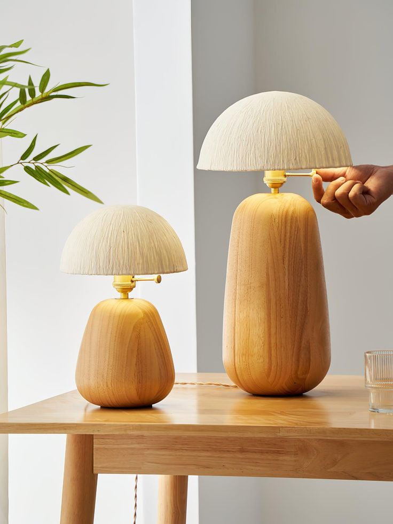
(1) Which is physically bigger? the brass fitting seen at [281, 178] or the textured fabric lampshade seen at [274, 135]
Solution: The bigger one is the textured fabric lampshade.
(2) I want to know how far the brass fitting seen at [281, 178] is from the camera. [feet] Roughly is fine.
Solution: It's about 6 feet away.
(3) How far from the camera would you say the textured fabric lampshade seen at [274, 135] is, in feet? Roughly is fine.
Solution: Approximately 5 feet.
